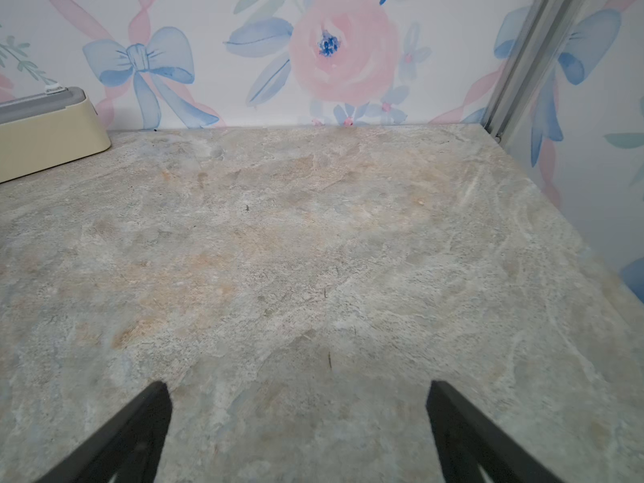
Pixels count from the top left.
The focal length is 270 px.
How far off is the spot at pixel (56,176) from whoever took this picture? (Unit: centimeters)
The spot at pixel (56,176) sits about 31.2 centimeters away.
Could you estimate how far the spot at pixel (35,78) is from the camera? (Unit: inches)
The spot at pixel (35,78) sits about 13.9 inches away.
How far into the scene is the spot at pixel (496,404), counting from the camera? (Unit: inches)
The camera is 6.9 inches from the spot at pixel (496,404).
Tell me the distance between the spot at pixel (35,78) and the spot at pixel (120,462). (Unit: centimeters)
Roughly 52.8 centimeters in a straight line.
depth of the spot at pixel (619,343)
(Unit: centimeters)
20.6 centimeters.
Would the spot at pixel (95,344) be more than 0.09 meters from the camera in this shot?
yes
